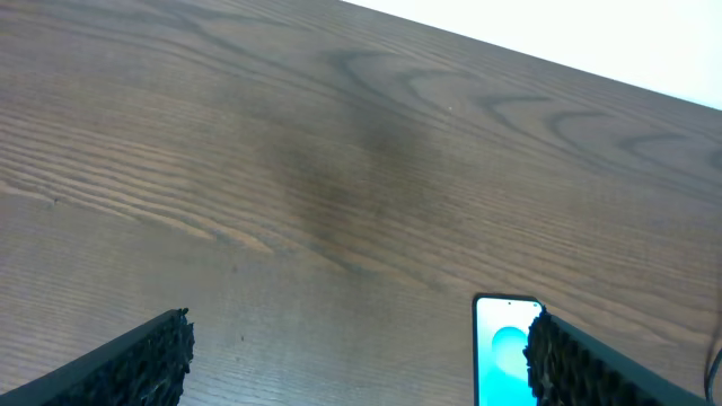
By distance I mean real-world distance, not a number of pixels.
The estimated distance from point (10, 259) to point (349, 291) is 12.2 inches.
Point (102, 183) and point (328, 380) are 11.6 inches apart.
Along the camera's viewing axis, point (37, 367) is 12.0 inches out.
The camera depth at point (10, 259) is 12.9 inches.
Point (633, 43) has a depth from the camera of 18.5 inches.
